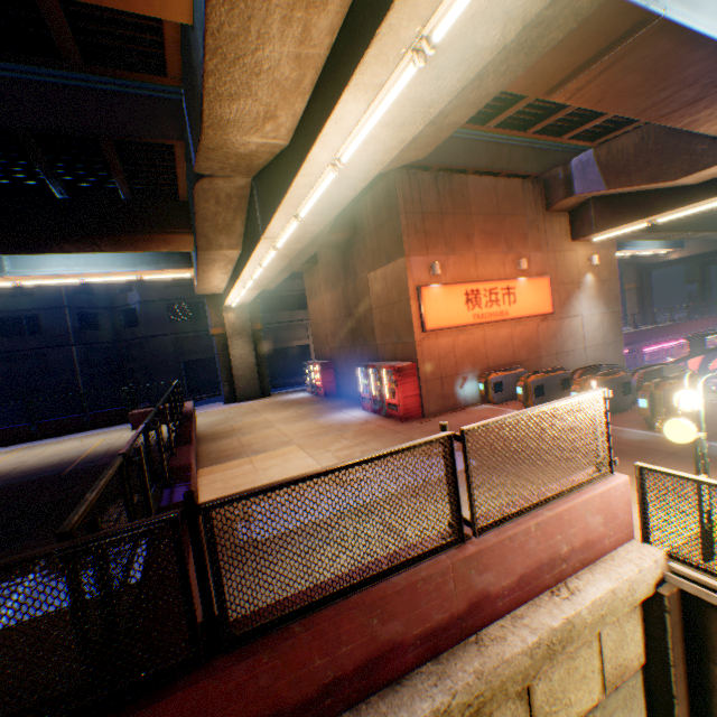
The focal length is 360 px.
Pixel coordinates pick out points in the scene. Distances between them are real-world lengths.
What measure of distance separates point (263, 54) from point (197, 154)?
322cm

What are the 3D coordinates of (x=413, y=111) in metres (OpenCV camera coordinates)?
(0.75, -3.36, 4.88)

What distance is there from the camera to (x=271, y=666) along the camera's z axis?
2859 millimetres

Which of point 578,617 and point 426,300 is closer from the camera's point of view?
point 578,617

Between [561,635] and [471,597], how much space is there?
1.04 m

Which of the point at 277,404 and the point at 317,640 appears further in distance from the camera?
the point at 277,404

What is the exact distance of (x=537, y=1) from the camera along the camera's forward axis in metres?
3.41

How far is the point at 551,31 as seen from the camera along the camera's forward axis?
4617 mm

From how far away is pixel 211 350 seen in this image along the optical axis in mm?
33312

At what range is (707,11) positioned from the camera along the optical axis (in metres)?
6.27

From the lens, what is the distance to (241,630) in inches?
112

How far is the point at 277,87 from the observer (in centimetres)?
496

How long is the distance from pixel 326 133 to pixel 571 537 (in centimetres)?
623

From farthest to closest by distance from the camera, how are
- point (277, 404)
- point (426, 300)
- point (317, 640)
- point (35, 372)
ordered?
point (35, 372)
point (277, 404)
point (426, 300)
point (317, 640)

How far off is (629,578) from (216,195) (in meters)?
11.4

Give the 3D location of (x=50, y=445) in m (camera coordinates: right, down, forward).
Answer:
(-14.85, 4.19, 17.31)

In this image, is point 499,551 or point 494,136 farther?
point 494,136

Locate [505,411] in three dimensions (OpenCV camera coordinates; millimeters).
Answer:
(5085, 1837, 12375)

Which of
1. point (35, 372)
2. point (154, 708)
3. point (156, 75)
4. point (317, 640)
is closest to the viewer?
point (154, 708)

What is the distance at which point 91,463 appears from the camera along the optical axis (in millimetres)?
12922

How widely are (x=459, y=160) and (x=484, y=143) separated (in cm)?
156

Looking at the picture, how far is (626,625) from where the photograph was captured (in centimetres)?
448

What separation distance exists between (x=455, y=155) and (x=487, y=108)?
301 cm
